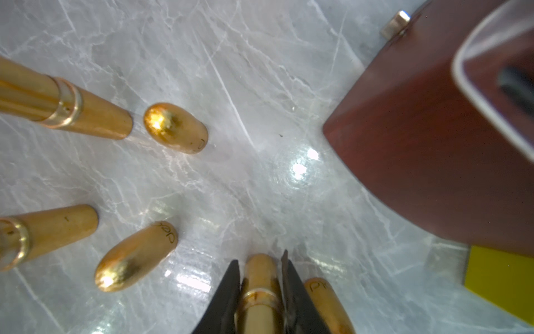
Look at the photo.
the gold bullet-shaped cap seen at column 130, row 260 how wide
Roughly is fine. About 17 millimeters across.
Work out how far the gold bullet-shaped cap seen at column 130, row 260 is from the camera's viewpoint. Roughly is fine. Roughly 75 millimeters.
